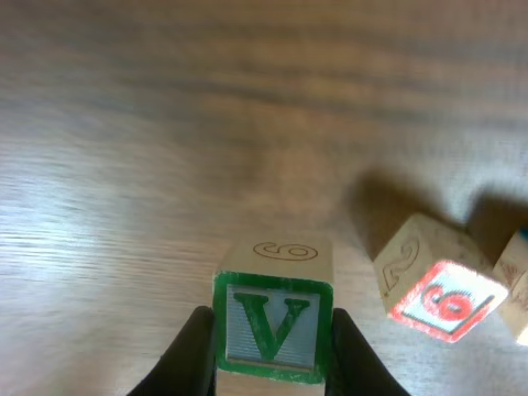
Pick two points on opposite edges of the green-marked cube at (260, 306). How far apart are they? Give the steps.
Actual size ≈ 2.9 cm
Edge pixels: (214, 303), (331, 311)
Size in pixels = sqrt((331 - 214)^2 + (311 - 303)^2) = 117 px
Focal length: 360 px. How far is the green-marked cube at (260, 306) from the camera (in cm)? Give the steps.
Depth = focal length * actual size / size in pixels = 360 * 2.9 / 117 = 8.9 cm
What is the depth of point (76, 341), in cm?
19.3
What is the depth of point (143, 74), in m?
0.12
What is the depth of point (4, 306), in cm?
18.5
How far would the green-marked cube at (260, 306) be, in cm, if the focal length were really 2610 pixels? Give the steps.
Depth = focal length * actual size / size in pixels = 2610 * 2.9 / 117 = 64.7 cm
